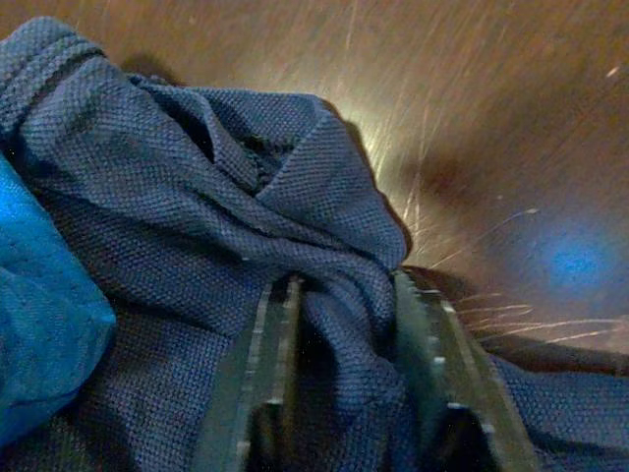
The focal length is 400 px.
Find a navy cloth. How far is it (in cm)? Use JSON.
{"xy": [191, 197], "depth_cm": 9.1}
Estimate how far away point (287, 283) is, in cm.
8.8
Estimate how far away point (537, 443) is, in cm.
8.0
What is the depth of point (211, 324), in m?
0.096
